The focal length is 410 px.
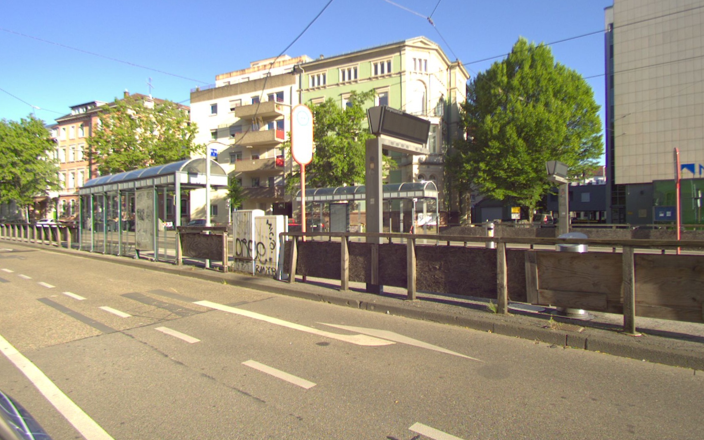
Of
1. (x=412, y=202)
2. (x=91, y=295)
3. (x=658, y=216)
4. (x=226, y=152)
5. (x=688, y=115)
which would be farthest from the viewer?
(x=226, y=152)

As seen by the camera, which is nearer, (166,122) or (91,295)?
(91,295)

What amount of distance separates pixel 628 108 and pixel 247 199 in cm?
3441

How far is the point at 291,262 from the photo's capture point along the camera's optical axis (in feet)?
27.1

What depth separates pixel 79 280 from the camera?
9741mm

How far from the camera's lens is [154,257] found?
14.1m

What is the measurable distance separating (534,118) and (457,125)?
11.3 metres

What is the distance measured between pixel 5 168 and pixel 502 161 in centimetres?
6045

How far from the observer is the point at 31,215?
6376cm

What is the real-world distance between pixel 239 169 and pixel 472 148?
75.7 feet

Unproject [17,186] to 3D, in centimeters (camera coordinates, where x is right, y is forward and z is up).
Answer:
(-4453, 5411, 437)

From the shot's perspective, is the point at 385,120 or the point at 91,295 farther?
the point at 91,295

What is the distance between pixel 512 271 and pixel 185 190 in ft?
38.9

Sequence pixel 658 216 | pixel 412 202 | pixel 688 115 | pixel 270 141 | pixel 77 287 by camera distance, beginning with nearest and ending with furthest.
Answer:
pixel 77 287, pixel 412 202, pixel 658 216, pixel 688 115, pixel 270 141

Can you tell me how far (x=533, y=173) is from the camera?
1156 inches

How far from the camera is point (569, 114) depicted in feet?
93.5

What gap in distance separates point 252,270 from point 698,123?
118ft

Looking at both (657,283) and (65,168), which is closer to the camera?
(657,283)

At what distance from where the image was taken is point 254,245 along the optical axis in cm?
921

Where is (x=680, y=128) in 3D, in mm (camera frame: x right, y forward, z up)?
(24711, 31327, 6694)

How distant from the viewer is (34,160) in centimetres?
5408

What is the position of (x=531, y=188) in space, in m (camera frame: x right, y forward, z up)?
(15.12, 34.95, 2.61)

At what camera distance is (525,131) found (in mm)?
28156
